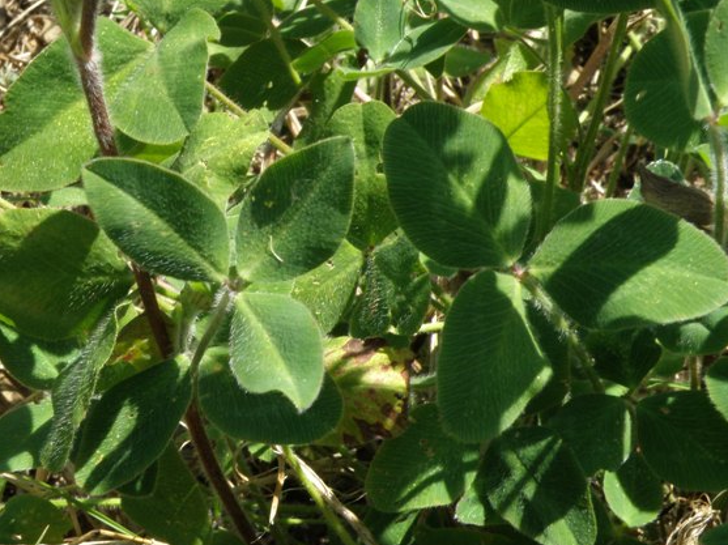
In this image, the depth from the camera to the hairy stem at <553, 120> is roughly 31 cm.
